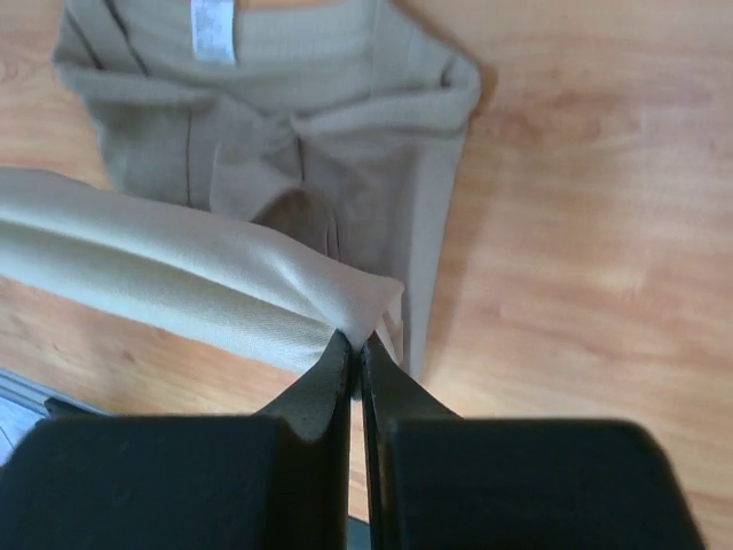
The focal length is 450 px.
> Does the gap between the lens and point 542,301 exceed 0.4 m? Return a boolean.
false
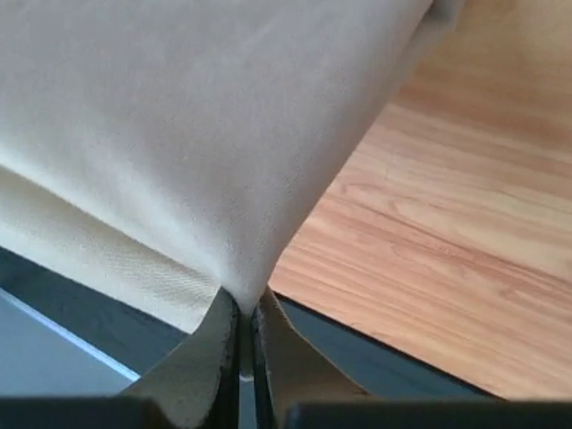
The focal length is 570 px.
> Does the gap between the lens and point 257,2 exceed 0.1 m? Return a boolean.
true
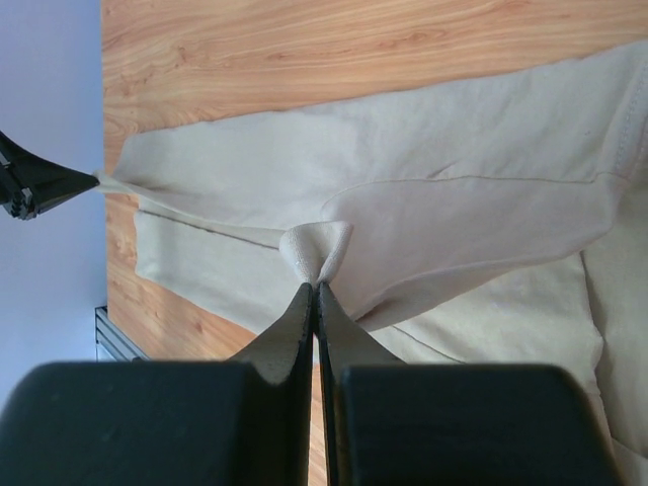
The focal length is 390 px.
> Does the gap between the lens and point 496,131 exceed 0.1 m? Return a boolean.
true
